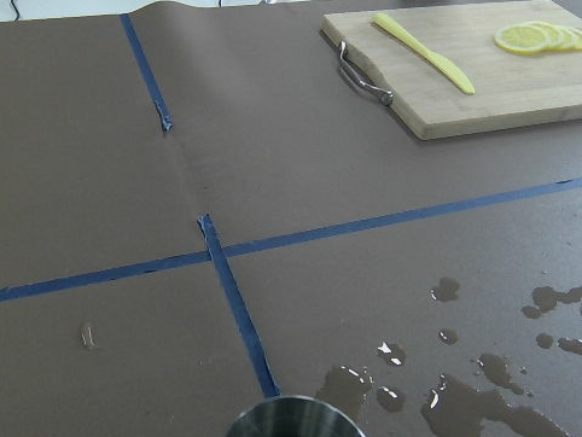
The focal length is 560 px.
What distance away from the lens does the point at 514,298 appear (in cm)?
37.7

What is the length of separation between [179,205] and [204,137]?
9.1 centimetres

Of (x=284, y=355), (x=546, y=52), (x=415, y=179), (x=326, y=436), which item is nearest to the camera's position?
(x=326, y=436)

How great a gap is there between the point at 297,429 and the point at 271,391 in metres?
0.11

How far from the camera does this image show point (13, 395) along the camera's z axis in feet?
0.95

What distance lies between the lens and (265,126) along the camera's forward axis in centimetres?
50.2

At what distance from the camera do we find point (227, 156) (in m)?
0.46

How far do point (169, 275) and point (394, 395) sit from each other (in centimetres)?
15.8

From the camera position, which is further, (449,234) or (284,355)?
(449,234)

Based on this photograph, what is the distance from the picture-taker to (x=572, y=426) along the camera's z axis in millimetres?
309

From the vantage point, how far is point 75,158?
443 millimetres

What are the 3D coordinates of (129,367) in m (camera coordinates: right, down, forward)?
(-0.090, 0.083, 0.308)

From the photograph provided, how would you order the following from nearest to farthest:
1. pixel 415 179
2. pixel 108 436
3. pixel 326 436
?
pixel 326 436
pixel 108 436
pixel 415 179

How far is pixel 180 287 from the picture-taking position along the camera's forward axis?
354mm

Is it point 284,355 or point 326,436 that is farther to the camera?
point 284,355

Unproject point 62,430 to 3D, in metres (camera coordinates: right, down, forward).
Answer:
(-0.116, 0.108, 0.277)

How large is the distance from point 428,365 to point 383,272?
0.07 metres

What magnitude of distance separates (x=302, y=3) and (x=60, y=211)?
0.45 meters

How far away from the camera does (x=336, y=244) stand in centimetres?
39.9

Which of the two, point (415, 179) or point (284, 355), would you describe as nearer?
point (284, 355)

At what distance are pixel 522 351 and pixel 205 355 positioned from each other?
191 millimetres

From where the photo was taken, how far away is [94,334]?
1.055 feet

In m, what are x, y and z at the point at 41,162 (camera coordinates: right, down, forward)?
(-0.195, -0.044, 0.435)
